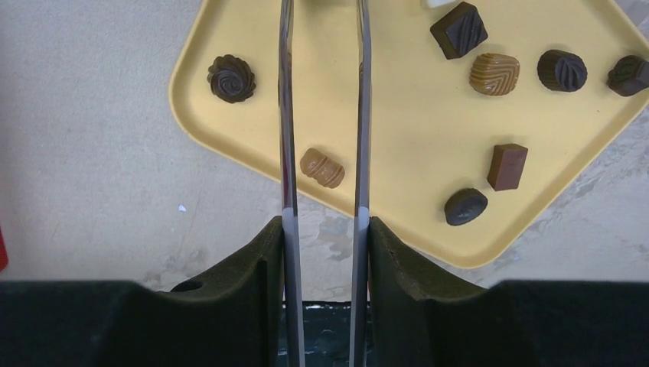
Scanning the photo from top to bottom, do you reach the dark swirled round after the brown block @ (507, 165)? no
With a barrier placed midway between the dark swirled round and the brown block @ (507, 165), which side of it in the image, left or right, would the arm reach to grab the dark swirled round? left
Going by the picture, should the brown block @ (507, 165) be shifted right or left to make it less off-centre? left
